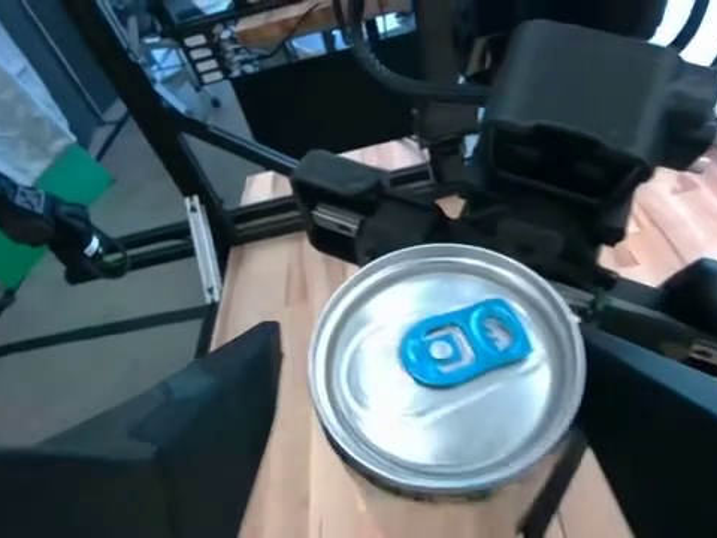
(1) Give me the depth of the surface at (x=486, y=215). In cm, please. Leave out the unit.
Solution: 17.3
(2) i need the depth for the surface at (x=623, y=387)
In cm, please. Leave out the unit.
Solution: 8.2
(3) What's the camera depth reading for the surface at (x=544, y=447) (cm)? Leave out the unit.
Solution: 8.0
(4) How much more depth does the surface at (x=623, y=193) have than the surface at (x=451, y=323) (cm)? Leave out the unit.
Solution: 5.2
